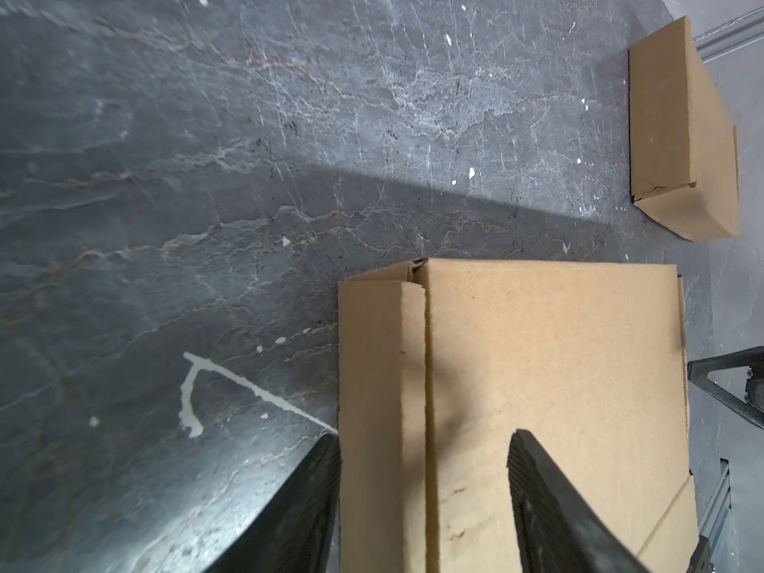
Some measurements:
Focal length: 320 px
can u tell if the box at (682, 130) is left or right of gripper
right
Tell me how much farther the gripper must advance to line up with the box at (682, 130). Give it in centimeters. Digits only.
26.8
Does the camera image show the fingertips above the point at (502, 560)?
yes
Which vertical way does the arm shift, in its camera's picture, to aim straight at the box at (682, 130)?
up
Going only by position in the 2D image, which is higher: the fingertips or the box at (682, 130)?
the box at (682, 130)
